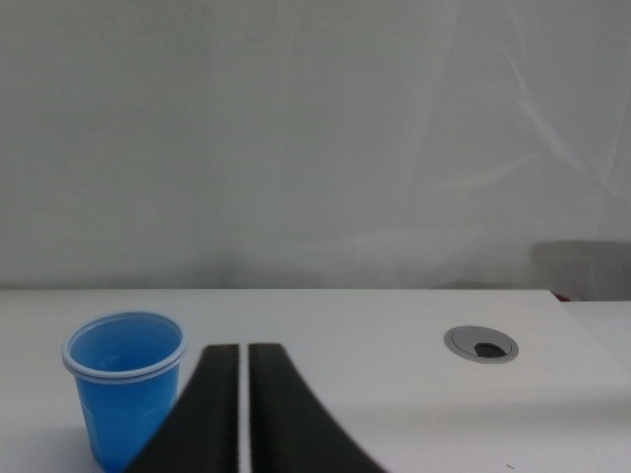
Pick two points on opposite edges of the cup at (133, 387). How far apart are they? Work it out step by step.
Physical size ≈ 5.8 cm
Opposite edges: (81, 404), (177, 374)
Apparent size = sqrt((177 - 81)^2 + (404 - 374)^2) = 101 px
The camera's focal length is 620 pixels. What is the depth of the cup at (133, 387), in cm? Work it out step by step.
Distance = focal length * physical size / apparent size = 620 * 5.8 / 101 = 35.6 cm
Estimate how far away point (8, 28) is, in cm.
53.4
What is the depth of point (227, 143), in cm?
58.4
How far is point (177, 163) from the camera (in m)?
0.59
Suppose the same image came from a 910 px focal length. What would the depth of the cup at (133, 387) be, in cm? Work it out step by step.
Distance = focal length * physical size / apparent size = 910 * 5.8 / 101 = 52.3 cm
